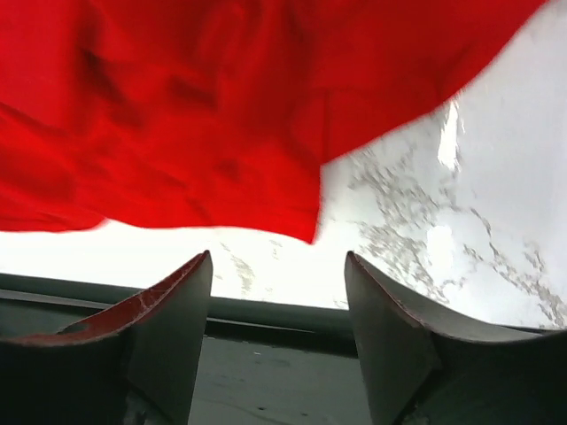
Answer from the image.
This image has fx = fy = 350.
Is the point at [192, 214] located more distant from the camera compared to the point at [237, 405]? nope
Not the pixel distance, the real one: how far is the point at [237, 405] from the point at [534, 46], in inches? Use a full sentence. Measured in 3D, the distance from the point at [237, 405] to the point at [534, 46] is 11.8 inches.
Need to know the nearer one: the point at [109, 142] or the point at [14, 305]. Use a full sentence. The point at [109, 142] and the point at [14, 305] differ in depth, and the closer of them is the point at [109, 142].
The point at [534, 46]: more than 10 inches from the lens or not? nope
Who's farther from the camera here, the point at [235, 326] or the point at [520, 315]? Use a full sentence. Comparing the point at [520, 315] and the point at [235, 326], the more distant object is the point at [235, 326].
